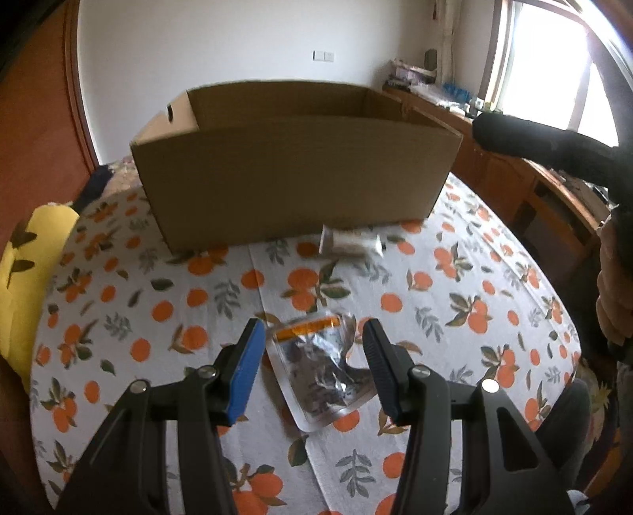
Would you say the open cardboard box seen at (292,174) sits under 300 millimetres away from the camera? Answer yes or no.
yes
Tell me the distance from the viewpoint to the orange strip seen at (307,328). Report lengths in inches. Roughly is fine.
7 inches
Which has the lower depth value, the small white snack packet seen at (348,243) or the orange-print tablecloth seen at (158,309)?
the orange-print tablecloth
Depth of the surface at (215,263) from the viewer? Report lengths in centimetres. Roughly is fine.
21 centimetres
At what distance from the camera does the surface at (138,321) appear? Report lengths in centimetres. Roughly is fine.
17 centimetres
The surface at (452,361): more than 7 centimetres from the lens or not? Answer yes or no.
yes
